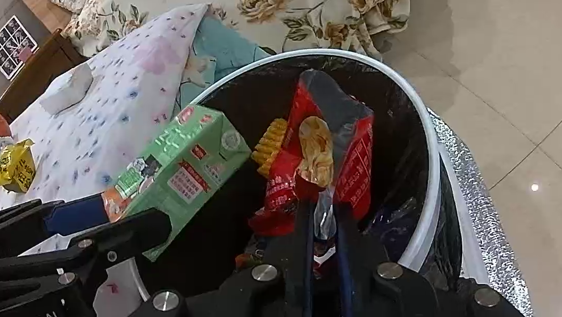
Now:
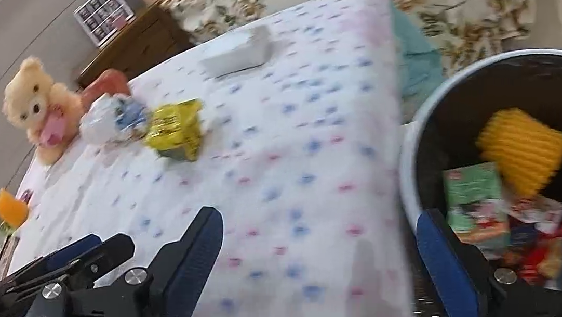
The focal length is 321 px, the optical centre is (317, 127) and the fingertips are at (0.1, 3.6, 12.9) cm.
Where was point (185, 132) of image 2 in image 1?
[16, 169]
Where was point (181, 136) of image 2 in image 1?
[12, 172]
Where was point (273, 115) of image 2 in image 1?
[70, 148]
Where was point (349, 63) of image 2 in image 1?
[121, 96]
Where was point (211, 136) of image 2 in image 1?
[38, 170]
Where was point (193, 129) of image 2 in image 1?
[24, 165]
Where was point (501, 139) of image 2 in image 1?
[264, 154]
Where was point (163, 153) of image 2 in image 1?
[6, 188]
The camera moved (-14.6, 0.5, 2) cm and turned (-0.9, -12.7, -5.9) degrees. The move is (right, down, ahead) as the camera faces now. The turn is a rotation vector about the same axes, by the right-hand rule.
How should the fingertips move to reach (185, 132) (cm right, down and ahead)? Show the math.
Match in image 1: (16, 169)
Lens distortion: too large to triangulate
Depth by eye ≈ 26.4 cm
Right of the camera ≈ -11.5 cm
Down from the camera ≈ 0.5 cm
Offset = (right, down, depth) - fingertips = (-11.5, 0.5, 26.4) - (0.1, 3.6, 12.9) = (-11.6, -3.1, 13.5) cm
Would closing now pinch that exact spot? no
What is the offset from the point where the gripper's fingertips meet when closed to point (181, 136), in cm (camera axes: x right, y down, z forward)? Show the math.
Match in image 1: (12, 172)
Lens distortion: too large to triangulate
Depth by eye ≈ 25.7 cm
Right of the camera ≈ -11.6 cm
Down from the camera ≈ 0.7 cm
Offset = (right, down, depth) - fingertips = (-11.6, 0.7, 25.7) - (0.1, 3.6, 12.9) = (-11.7, -2.9, 12.8) cm
Would closing now pinch that exact spot? no
